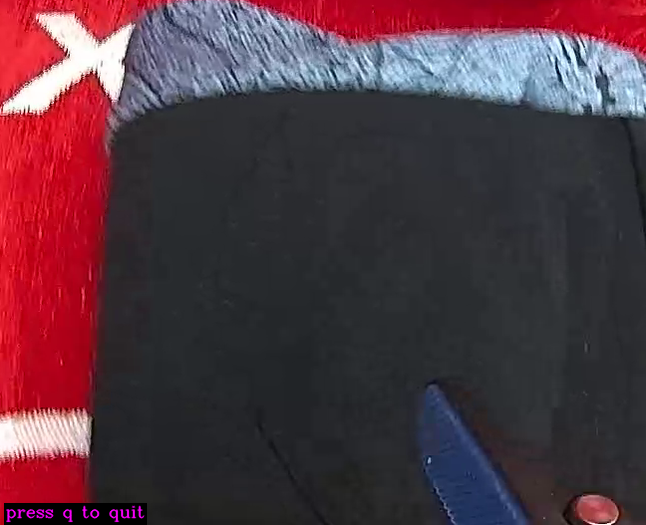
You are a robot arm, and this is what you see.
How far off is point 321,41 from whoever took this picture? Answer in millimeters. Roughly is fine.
155 mm
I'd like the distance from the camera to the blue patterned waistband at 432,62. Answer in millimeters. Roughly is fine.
164 mm
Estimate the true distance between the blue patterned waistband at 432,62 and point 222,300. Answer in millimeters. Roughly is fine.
88 mm
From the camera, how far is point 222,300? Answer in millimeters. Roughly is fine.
141 mm
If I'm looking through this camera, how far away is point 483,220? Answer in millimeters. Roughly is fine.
161 mm
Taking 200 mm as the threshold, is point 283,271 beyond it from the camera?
No
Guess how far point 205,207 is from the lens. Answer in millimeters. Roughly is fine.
144 mm
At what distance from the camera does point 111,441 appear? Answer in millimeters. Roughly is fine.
135 mm
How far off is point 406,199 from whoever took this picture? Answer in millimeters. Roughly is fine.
154 mm
